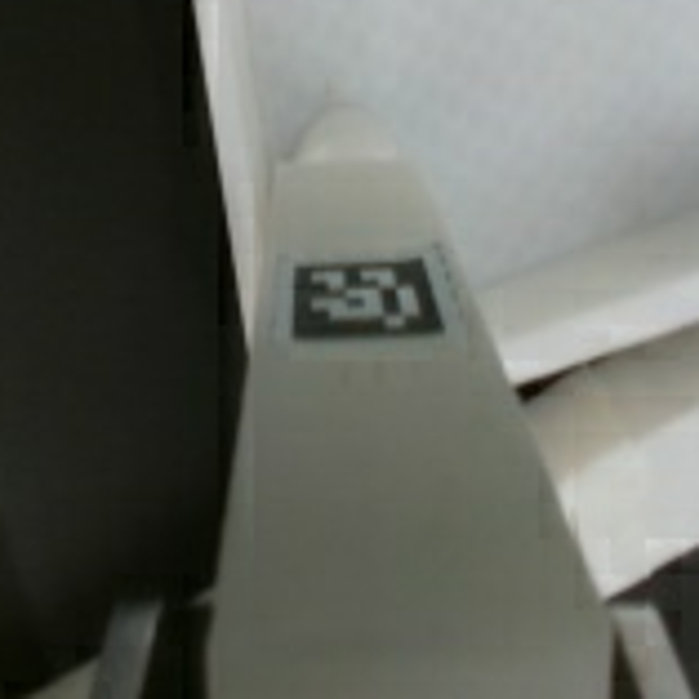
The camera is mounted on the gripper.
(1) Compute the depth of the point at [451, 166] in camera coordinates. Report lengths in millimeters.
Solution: 186 millimeters
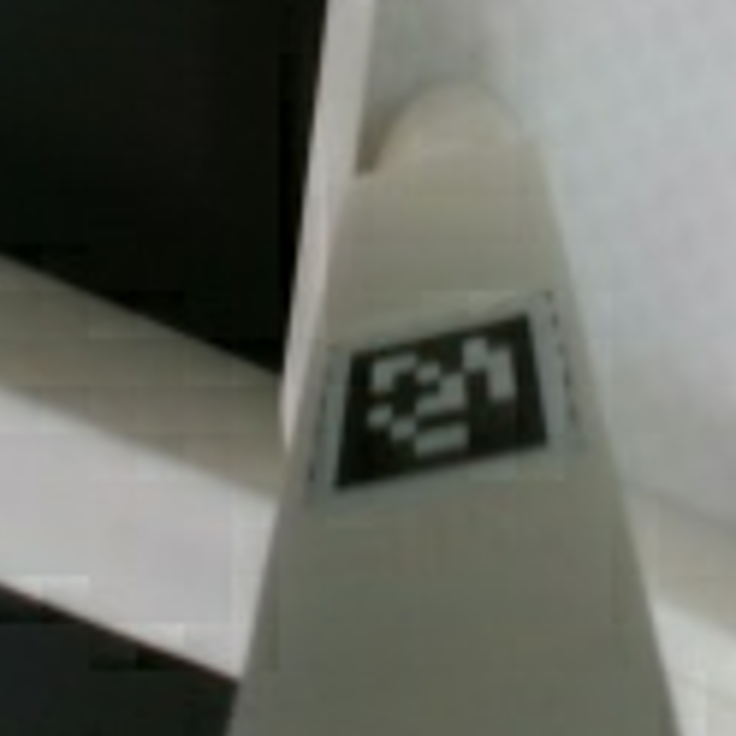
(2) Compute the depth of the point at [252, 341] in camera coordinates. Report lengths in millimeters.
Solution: 184 millimeters
